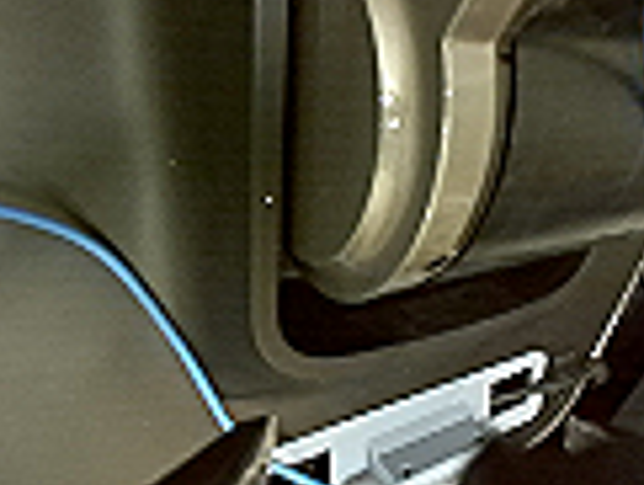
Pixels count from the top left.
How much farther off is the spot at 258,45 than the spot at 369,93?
Roughly 0.022 m
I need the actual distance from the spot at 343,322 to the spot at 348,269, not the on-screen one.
Roughly 0.085 m
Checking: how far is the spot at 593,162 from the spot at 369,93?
Roughly 0.074 m
